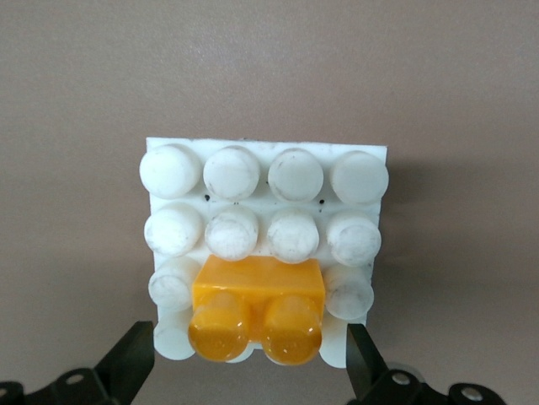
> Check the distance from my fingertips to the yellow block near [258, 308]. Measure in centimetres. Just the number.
1.7
